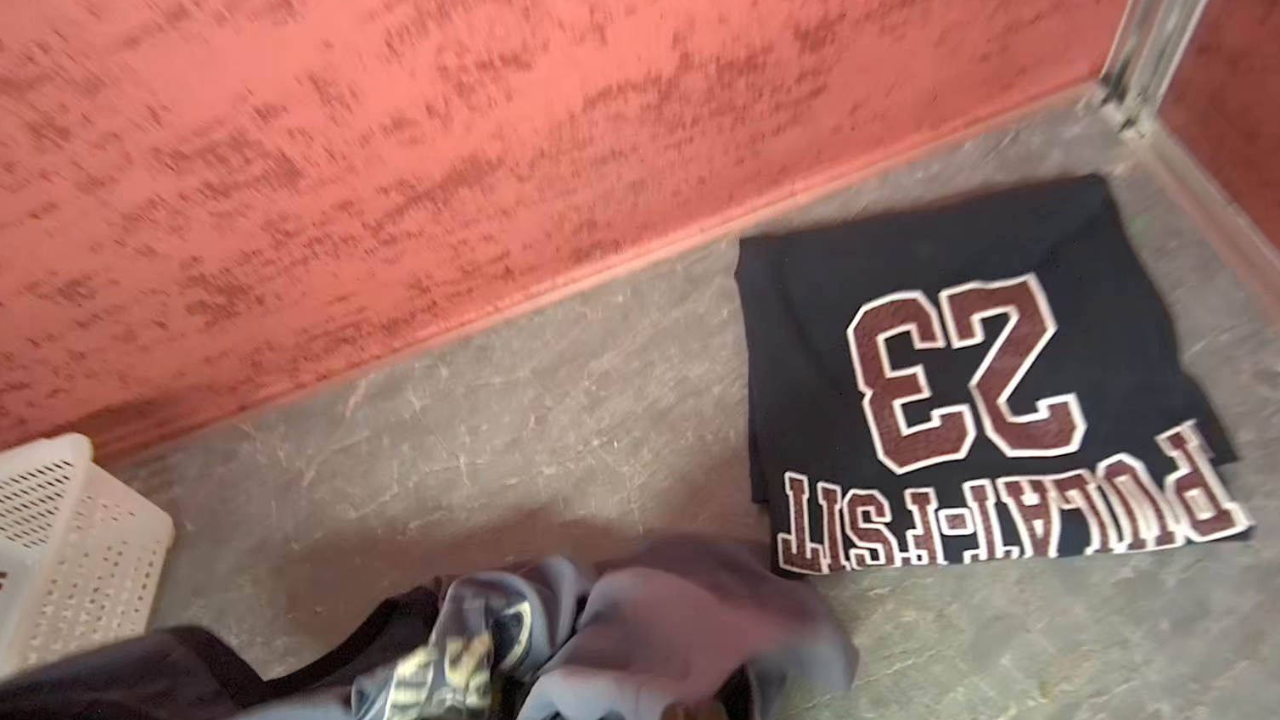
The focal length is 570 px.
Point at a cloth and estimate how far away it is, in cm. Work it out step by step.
Position in the image: (979, 412)
Endpoints: (952, 204), (1010, 558)
Apparent size = sqrt((1010 - 952)^2 + (558 - 204)^2) = 359 px
Physical size: about 22.2 cm
Depth = focal length * physical size / apparent size = 570 * 22.2 / 359 = 35.2 cm
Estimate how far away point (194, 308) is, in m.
0.49
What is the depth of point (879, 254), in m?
0.40
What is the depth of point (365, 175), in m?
0.42
